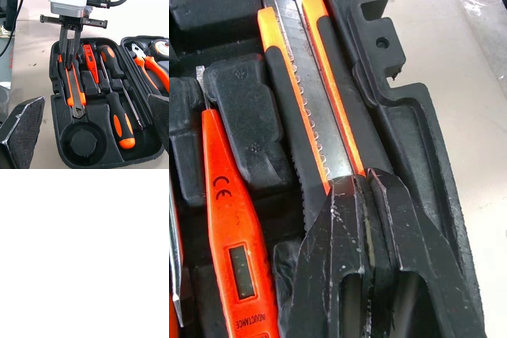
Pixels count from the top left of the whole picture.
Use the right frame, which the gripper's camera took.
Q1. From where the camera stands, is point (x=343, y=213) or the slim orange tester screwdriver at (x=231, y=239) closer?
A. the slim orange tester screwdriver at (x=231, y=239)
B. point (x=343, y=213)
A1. B.

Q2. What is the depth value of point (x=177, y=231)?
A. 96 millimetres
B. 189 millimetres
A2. A.

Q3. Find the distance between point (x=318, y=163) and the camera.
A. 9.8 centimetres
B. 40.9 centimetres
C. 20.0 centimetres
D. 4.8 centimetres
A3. A.

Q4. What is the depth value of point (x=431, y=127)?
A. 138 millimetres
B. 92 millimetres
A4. B.

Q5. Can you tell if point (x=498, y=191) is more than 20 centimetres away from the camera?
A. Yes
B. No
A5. B.

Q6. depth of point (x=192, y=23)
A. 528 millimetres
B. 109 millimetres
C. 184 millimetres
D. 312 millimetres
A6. B.

